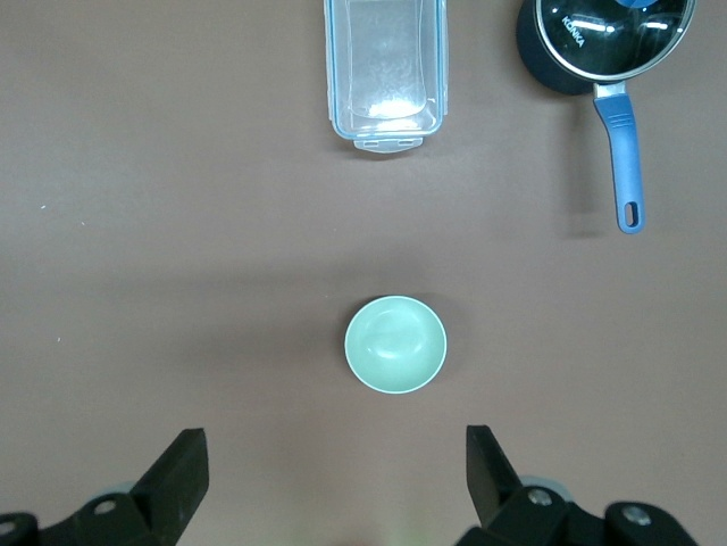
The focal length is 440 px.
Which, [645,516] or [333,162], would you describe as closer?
[645,516]

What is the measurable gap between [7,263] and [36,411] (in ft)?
0.750

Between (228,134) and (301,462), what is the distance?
490 mm

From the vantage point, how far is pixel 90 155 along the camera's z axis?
0.606m

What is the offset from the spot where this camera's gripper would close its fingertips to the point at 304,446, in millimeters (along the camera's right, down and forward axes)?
(-82, 200, 501)

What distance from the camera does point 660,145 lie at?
0.586m

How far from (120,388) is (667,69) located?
88.6 centimetres

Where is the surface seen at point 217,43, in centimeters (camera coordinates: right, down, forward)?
(-19.8, -30.7, 58.0)

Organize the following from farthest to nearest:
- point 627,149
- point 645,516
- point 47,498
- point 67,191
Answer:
point 47,498, point 67,191, point 627,149, point 645,516

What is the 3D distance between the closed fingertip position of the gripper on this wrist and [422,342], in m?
0.465

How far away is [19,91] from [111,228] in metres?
0.216

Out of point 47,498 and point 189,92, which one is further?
point 47,498

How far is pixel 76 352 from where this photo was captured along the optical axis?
2.135ft

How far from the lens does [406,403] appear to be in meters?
0.652

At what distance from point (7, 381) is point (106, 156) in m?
0.377

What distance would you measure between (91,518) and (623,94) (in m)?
0.604

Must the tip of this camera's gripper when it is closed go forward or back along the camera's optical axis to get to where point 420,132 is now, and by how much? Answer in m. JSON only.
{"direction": "forward", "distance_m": 0.379}

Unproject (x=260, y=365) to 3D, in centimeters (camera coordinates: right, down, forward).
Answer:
(-15.6, 13.4, 64.7)

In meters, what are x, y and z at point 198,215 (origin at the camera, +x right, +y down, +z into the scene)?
(-0.236, -0.083, 0.616)

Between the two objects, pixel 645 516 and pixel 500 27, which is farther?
pixel 500 27

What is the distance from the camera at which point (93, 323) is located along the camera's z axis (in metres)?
0.643

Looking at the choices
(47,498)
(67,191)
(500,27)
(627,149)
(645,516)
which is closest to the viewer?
(645,516)

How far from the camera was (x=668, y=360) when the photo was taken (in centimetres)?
63.0

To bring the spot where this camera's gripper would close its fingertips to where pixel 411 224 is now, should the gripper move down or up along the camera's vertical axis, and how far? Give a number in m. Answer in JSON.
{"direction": "up", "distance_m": 0.129}

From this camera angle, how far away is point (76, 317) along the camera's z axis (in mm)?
642

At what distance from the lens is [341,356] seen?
644 millimetres

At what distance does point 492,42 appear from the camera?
573 mm
